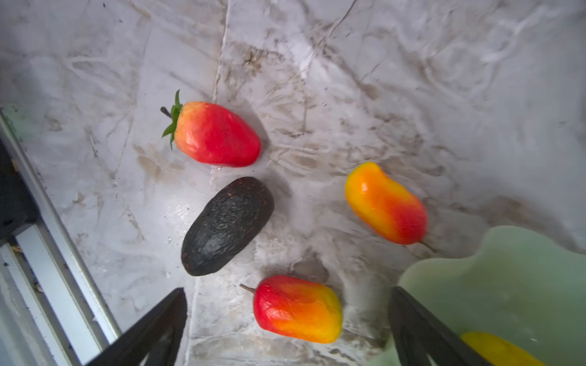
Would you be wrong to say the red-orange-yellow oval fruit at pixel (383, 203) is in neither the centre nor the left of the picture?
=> no
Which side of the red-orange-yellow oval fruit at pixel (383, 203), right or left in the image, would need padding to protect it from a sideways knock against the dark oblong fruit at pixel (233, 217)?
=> left
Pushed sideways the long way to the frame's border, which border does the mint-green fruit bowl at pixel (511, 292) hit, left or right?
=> left
